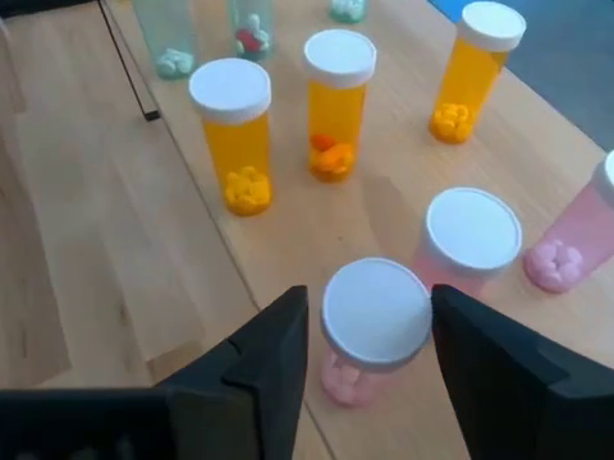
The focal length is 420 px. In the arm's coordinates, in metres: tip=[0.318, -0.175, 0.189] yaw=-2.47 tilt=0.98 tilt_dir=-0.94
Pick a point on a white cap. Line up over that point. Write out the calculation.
White cap: pixel (375, 317)
Spot straight below the gripper: (377, 300)
Error right in the picture ≈ -0.002 m
Error up in the picture ≈ -0.009 m
Picture right, in the arm's axes = (cos(yaw), sin(yaw)) = (cos(-2.47), sin(-2.47)) = (-0.783, -0.622)
Picture up, in the arm's axes = (-sin(yaw), cos(yaw)) = (0.622, -0.783)
Move = error right · picture right + error up · picture up = -0.002 · (-0.783, -0.622) + (-0.009) · (0.622, -0.783) = (-0.004, 0.008) m
Target = tip + move = (0.318, -0.175) + (-0.004, 0.008) = (0.314, -0.167) m
Length of the move = √((-0.004)² + 0.008²) = 0.009 m
Lined up already (within 0.02 m)? 0.009 < 0.02, so yes
